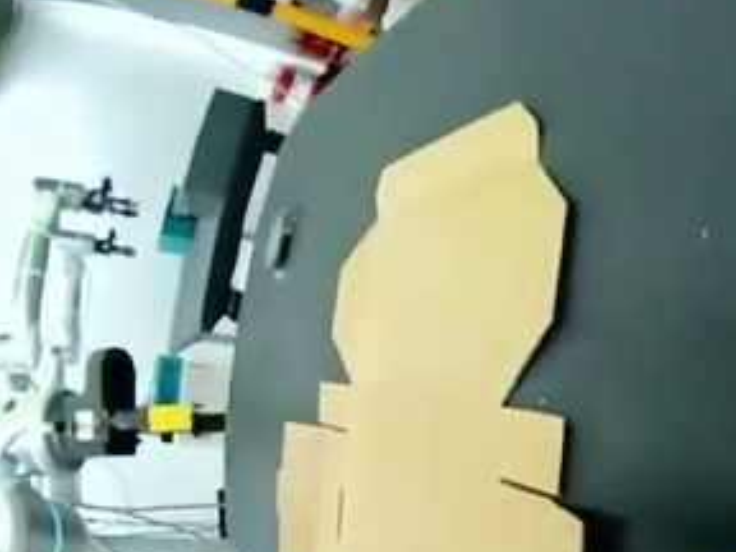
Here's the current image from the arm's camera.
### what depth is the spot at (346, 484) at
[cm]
Somewhere near 40.8 cm.

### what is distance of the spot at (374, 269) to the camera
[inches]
It's roughly 17.2 in from the lens.

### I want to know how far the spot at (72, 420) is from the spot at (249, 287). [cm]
approx 42.0 cm

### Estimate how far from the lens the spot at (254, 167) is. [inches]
Estimated at 61.1 in.

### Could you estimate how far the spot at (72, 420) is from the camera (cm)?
It's 49.9 cm away.

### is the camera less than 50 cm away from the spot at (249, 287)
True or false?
false

